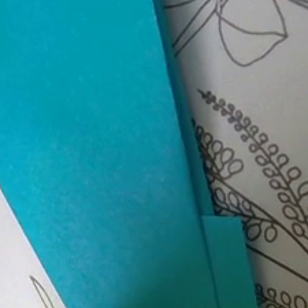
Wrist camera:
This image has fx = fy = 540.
Question: Estimate the real-world distance between the point at <80, 282> and the paper near <71, 104>. Roughly is fine.
Answer: about 3 centimeters

Question: What depth does the camera see the paper near <71, 104> at? Roughly is fine.
Answer: about 8 centimeters

Question: Tell me if the point at <9, 289> is beyond 5 centimeters from the camera. Yes or no?
Answer: yes

Question: Which would the camera see as farther away: the point at <34, 133> or the point at <244, 21>?
Answer: the point at <34, 133>

Question: How far away does the point at <80, 282> sit from the point where this was shot? Roughly is fine.
Answer: about 9 centimeters

Question: Checking: how far is the point at <189, 184> from my camera right now? Roughly is fine.
Answer: about 7 centimeters

Question: Compute the depth of the point at <130, 54> in camera coordinates. Roughly is fine.
Answer: about 7 centimeters

